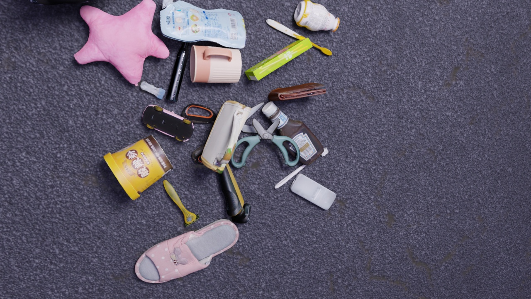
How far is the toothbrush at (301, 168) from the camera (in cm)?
103.2
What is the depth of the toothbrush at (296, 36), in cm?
95.6
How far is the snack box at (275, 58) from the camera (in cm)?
91.5
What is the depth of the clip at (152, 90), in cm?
87.9
